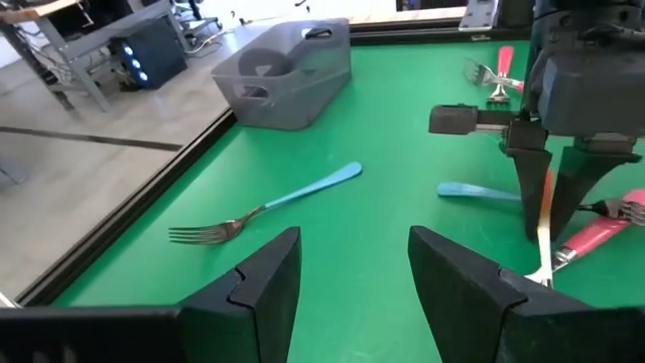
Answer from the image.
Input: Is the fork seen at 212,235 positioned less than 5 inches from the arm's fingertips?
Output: No
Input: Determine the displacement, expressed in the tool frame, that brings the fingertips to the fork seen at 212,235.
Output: Left 4.9 inches; down 4.0 inches; forward 7.4 inches
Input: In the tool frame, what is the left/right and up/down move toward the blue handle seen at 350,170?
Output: Right 0.6 inches; down 2.0 inches
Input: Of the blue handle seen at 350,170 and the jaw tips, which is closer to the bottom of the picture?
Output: The jaw tips
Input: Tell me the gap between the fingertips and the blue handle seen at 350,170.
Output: About 9.8 inches
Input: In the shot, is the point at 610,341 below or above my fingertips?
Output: Below
